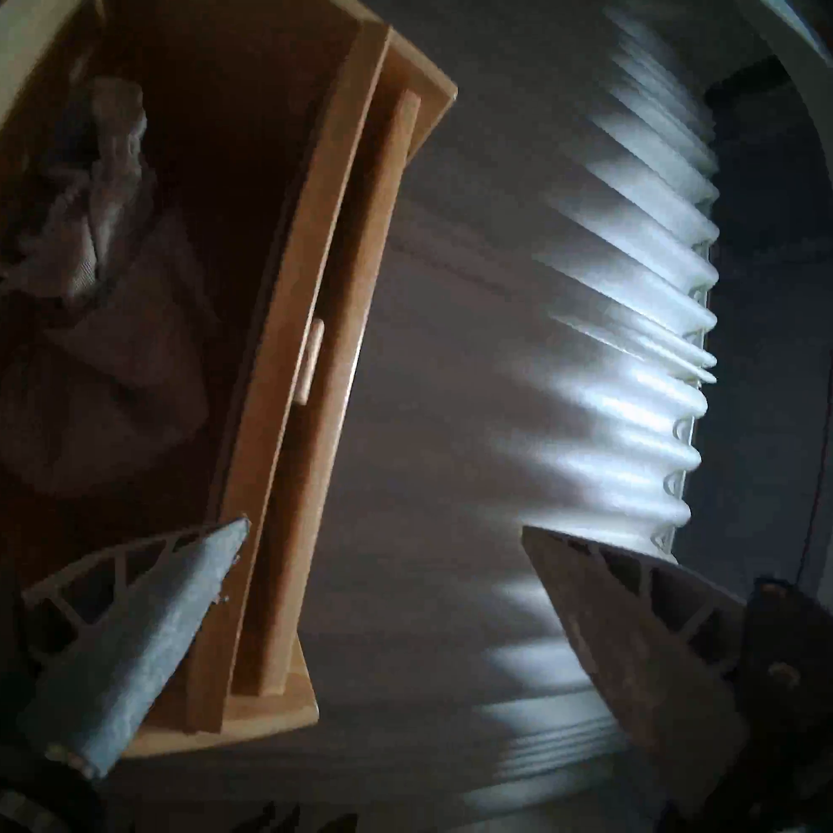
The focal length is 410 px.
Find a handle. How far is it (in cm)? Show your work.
Location: (313, 360)
Endpoints: (297, 404), (319, 319)
Size in the image = √((319 − 297)² + (404 − 319)²) = 88 px
True size ≈ 4.2 cm
Distance from the camera = focal length × true size / size in the image = 410 × 4.2 / 88 = 19.6 cm
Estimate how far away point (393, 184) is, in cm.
23.1
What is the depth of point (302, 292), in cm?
18.0
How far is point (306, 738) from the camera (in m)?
1.014
